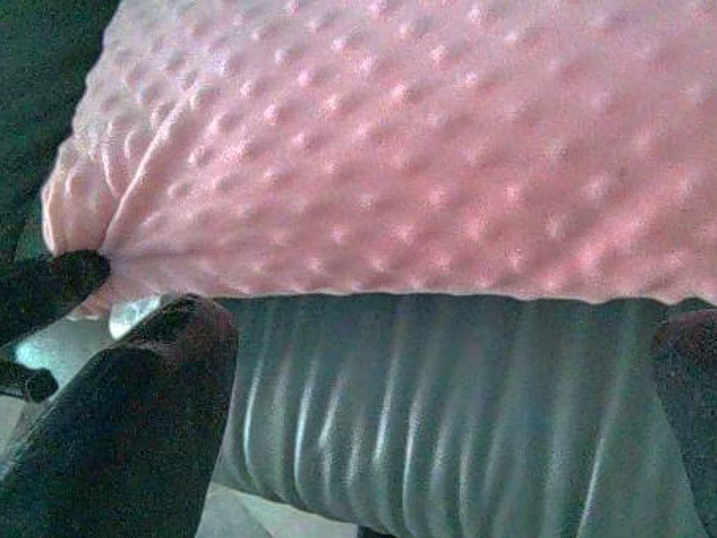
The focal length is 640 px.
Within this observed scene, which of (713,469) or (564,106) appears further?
(564,106)

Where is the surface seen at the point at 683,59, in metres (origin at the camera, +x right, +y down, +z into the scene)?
(0.086, -0.055, 0.165)

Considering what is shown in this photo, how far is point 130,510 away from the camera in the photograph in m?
0.065

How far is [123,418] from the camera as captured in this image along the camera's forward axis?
0.067m

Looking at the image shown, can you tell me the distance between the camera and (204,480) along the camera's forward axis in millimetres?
86

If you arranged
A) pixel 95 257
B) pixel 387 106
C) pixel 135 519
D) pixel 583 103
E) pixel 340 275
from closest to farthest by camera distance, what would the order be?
pixel 135 519 → pixel 583 103 → pixel 387 106 → pixel 340 275 → pixel 95 257

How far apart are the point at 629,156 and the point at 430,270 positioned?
8.3 cm

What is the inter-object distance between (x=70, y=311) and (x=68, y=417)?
28.1 cm

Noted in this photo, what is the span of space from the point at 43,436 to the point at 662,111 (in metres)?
0.163

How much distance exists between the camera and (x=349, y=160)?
0.724 feet

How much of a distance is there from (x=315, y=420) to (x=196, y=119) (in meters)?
0.158

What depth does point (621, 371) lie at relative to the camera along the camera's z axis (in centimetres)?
23.3

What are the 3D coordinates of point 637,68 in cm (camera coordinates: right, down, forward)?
(7.5, -5.4, 17.0)

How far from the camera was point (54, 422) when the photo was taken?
0.219 ft

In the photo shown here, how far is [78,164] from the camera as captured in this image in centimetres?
31.5

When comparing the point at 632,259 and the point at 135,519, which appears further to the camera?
the point at 632,259

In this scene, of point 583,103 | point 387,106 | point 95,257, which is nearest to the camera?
point 583,103

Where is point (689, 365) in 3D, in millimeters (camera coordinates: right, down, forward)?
(46, 13, 86)

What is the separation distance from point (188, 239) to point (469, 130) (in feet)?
0.449

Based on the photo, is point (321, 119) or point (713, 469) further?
point (321, 119)

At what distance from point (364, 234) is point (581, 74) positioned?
92mm

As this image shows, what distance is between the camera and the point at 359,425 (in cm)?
31.1

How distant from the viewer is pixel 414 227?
221 millimetres
